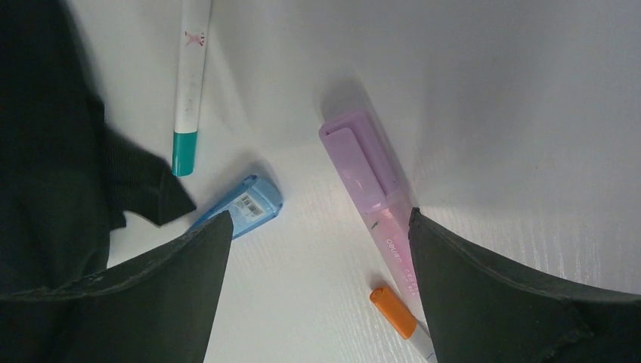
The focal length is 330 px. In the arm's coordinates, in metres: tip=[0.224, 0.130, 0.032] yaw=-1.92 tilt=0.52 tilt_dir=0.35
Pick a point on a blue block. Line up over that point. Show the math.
Blue block: pixel (246, 206)
Going straight down, the gripper lands at: (337, 191)
Gap right in the image ≈ -0.049 m
Gap up in the image ≈ -0.012 m
Image right, in the arm's axes = (cos(yaw), sin(yaw)) = (cos(-1.92), sin(-1.92)) = (-0.342, -0.940)
Image up, in the arm's axes = (-sin(yaw), cos(yaw)) = (0.940, -0.342)
Move = gap right × image right + gap up × image up = -0.049 × (-0.342, -0.940) + (-0.012) × (0.940, -0.342) = (0.005, 0.050) m
New position = tip + move = (0.224, 0.130) + (0.005, 0.050) = (0.229, 0.180) m
Distance to move = √(0.005² + 0.050²) = 0.050 m
Already lined up (within 0.02 m)? 0.050 ≥ 0.02, so no
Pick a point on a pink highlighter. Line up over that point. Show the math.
Pink highlighter: pixel (374, 189)
Going straight down, the gripper lands at: (337, 191)
Gap right in the image ≈ 0.021 m
Gap up in the image ≈ 0.010 m
Image right, in the arm's axes = (cos(yaw), sin(yaw)) = (cos(-1.92), sin(-1.92)) = (-0.342, -0.940)
Image up, in the arm's axes = (-sin(yaw), cos(yaw)) = (0.940, -0.342)
Move = gap right × image right + gap up × image up = 0.021 × (-0.342, -0.940) + 0.010 × (0.940, -0.342) = (0.002, -0.023) m
New position = tip + move = (0.224, 0.130) + (0.002, -0.023) = (0.226, 0.107) m
Distance to move = √(0.002² + (-0.023)²) = 0.023 m
Already lined up (within 0.02 m)? 0.023 ≥ 0.02, so no
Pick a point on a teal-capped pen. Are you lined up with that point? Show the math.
Teal-capped pen: pixel (186, 91)
Going straight down, the gripper lands at: (337, 191)
Gap right in the image ≈ -0.083 m
Gap up in the image ≈ 0.046 m
Image right, in the arm's axes = (cos(yaw), sin(yaw)) = (cos(-1.92), sin(-1.92)) = (-0.342, -0.940)
Image up, in the arm's axes = (-sin(yaw), cos(yaw)) = (0.940, -0.342)
Move = gap right × image right + gap up × image up = -0.083 × (-0.342, -0.940) + 0.046 × (0.940, -0.342) = (0.072, 0.062) m
New position = tip + move = (0.224, 0.130) + (0.072, 0.062) = (0.296, 0.192) m
Distance to move = √(0.072² + 0.062²) = 0.095 m
Lined up (within 0.02 m)? 0.095 ≥ 0.02, so no
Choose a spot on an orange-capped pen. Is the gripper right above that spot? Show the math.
Orange-capped pen: pixel (397, 313)
Going straight down, the gripper lands at: (337, 191)
Gap right in the image ≈ 0.041 m
Gap up in the image ≈ -0.071 m
Image right, in the arm's axes = (cos(yaw), sin(yaw)) = (cos(-1.92), sin(-1.92)) = (-0.342, -0.940)
Image up, in the arm's axes = (-sin(yaw), cos(yaw)) = (0.940, -0.342)
Move = gap right × image right + gap up × image up = 0.041 × (-0.342, -0.940) + (-0.071) × (0.940, -0.342) = (-0.081, -0.014) m
New position = tip + move = (0.224, 0.130) + (-0.081, -0.014) = (0.143, 0.116) m
Distance to move = √((-0.081)² + (-0.014)²) = 0.082 m
Lined up (within 0.02 m)? 0.082 ≥ 0.02, so no
